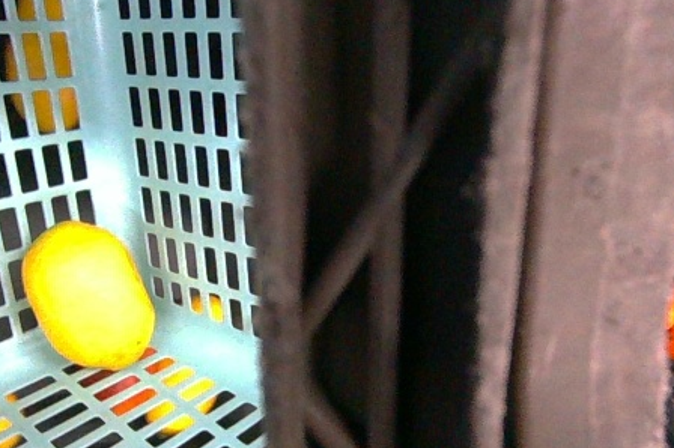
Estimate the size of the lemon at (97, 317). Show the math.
Physical span ≈ 8.0 cm
Edge pixels: (55, 226), (121, 367)
Apparent span = √((121 − 55)² + (367 − 226)²) = 156 px
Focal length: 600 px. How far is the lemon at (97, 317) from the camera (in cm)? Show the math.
Distance = focal length × physical span ÷ apparent span = 600 × 8.0 ÷ 156 = 30.8 cm
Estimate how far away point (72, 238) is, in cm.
29.9
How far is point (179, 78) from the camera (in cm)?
28.7
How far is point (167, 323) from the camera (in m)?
0.344
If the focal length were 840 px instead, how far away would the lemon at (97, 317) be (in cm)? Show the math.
Distance = focal length × physical span ÷ apparent span = 840 × 8.0 ÷ 156 = 43.1 cm
